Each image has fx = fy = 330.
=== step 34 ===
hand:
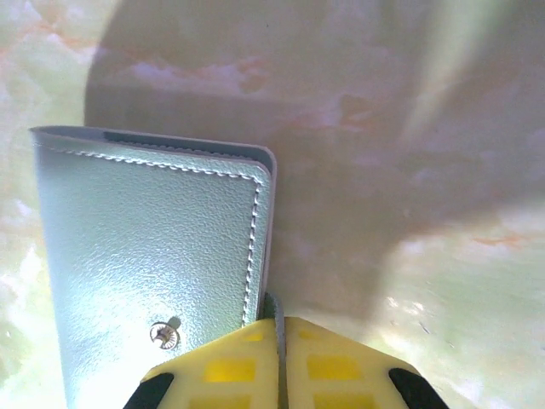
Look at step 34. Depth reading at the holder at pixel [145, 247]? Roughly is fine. 4 in
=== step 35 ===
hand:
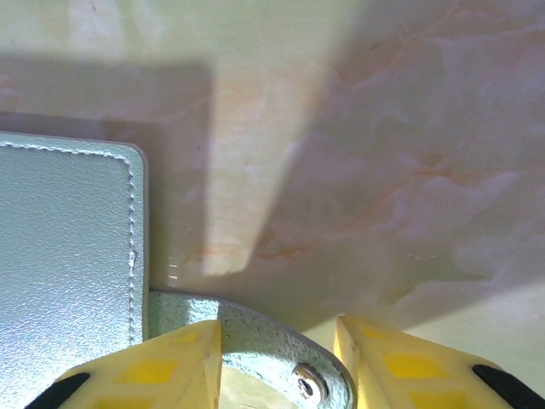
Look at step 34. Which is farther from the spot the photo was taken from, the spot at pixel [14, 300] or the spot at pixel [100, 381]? The spot at pixel [14, 300]
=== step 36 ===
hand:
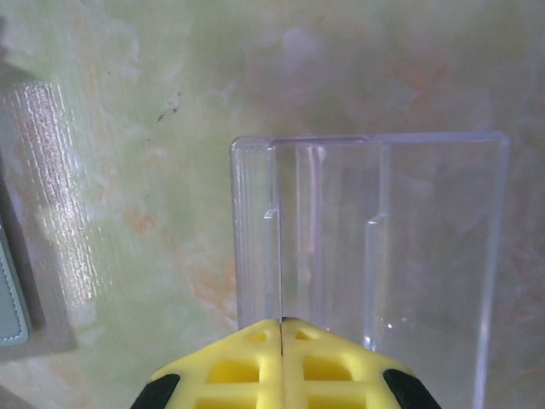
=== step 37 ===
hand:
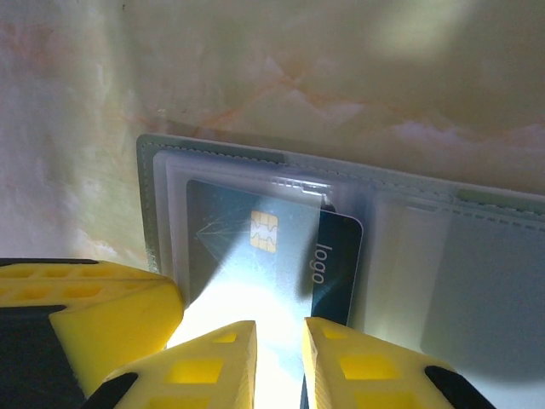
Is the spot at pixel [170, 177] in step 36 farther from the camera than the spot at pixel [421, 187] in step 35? Yes
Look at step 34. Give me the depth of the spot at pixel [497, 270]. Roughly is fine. 4 in
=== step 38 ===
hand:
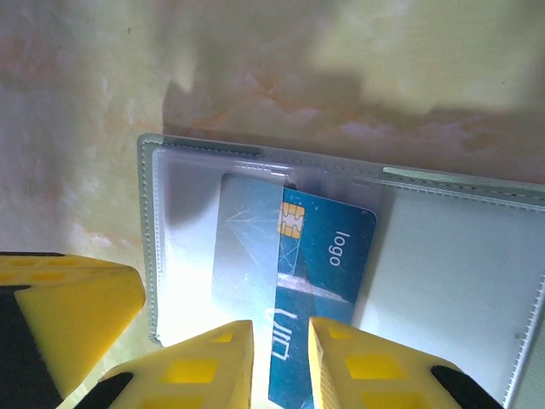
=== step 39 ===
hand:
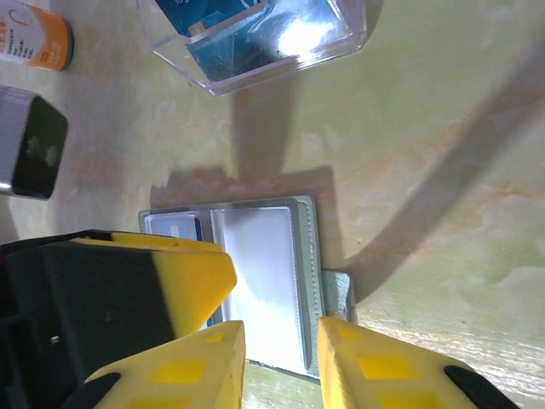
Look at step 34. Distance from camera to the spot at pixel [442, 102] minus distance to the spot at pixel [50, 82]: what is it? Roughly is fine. -1 in
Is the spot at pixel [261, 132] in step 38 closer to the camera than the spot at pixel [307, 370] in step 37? No
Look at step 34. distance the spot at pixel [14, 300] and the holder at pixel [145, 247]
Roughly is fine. 4 in
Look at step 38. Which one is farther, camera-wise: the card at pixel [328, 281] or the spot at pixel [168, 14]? The spot at pixel [168, 14]
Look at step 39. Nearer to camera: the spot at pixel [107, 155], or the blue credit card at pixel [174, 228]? The blue credit card at pixel [174, 228]
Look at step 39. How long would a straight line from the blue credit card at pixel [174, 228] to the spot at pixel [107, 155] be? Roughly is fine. 5 in
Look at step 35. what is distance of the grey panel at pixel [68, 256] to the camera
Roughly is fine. 3 in
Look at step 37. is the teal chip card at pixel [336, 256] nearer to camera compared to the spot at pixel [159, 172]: Yes
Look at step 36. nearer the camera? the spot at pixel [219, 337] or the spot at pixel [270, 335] The spot at pixel [270, 335]
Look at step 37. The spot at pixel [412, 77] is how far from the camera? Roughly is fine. 3 in
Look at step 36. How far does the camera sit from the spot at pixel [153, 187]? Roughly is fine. 6 in
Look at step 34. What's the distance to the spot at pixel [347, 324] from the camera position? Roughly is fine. 4 in
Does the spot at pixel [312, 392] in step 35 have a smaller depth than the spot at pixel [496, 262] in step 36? Yes
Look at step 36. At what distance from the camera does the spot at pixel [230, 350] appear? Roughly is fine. 3 in
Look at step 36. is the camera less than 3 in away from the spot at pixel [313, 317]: No
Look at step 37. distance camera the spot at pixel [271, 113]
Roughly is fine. 4 in
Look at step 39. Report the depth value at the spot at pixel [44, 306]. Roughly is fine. 4 in
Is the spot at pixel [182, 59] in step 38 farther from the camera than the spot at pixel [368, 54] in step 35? Yes
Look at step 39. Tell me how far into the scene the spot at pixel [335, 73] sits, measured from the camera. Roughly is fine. 6 in
